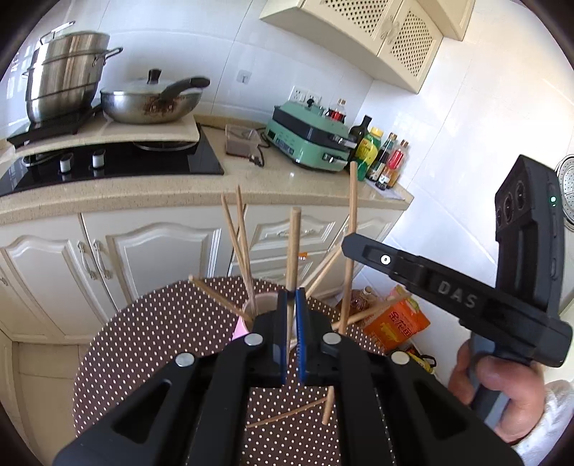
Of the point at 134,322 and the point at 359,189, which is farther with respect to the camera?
the point at 359,189

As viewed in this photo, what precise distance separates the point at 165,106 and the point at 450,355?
4.729ft

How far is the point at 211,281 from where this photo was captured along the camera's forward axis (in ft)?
1.264

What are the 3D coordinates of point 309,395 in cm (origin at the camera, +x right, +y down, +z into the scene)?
(3.3, 24.5, 28.2)

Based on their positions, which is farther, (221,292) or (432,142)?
(432,142)

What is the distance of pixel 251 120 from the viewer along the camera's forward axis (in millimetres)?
905

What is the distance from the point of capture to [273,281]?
848 millimetres

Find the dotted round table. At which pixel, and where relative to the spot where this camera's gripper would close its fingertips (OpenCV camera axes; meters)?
(151,330), offset (-0.212, 0.104, 0.140)

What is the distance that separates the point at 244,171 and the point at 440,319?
104.4cm

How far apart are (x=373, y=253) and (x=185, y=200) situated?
16.01 inches

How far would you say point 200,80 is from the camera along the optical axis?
0.251 metres

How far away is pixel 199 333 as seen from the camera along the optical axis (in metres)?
0.303

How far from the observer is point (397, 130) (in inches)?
36.70

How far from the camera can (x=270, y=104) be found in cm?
88.3

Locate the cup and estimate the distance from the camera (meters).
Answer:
[264, 305], 0.274 meters

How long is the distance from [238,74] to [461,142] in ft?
3.287

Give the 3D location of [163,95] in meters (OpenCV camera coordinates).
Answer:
(-0.264, -0.302, 0.333)

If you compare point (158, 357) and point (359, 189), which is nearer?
point (158, 357)

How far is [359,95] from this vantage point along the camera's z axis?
1.023 meters
